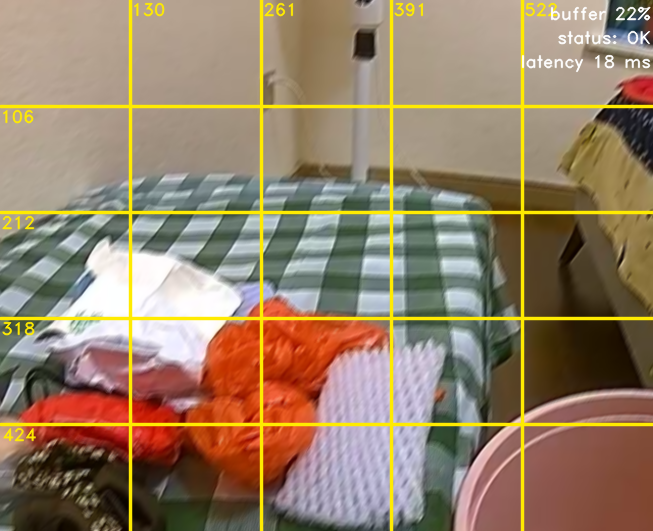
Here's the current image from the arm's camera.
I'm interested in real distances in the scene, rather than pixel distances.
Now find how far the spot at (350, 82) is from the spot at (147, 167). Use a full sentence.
distance from the spot at (147, 167) to the spot at (350, 82) is roughly 84.8 cm

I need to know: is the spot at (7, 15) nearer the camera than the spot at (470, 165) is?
Yes

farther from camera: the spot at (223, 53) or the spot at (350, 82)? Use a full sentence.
From the camera's viewpoint, the farther of the spot at (223, 53) and the spot at (350, 82) is the spot at (350, 82).

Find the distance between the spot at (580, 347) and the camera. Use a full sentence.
The camera depth at the spot at (580, 347) is 105.6 cm.

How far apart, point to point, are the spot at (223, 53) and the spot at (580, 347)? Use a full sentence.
Measured point to point, the spot at (223, 53) and the spot at (580, 347) are 86.6 cm apart.

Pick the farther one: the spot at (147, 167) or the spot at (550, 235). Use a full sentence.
Between the spot at (147, 167) and the spot at (550, 235), the one lying at greater depth is the spot at (550, 235).

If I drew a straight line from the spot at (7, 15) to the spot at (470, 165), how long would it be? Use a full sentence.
The spot at (7, 15) and the spot at (470, 165) are 131.2 cm apart.

